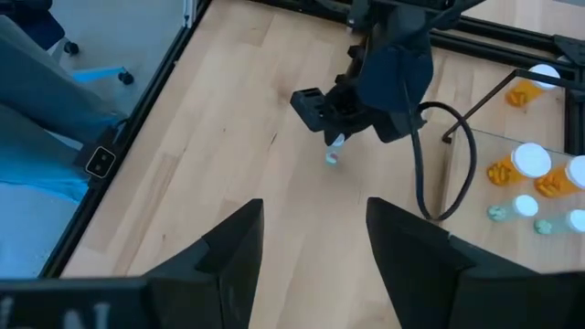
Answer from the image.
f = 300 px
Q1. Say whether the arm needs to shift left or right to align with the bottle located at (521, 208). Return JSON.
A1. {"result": "right"}

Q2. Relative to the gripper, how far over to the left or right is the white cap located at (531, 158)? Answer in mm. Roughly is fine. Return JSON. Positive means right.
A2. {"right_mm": 301}

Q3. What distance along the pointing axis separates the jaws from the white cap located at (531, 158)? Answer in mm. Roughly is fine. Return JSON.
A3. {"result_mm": 258}

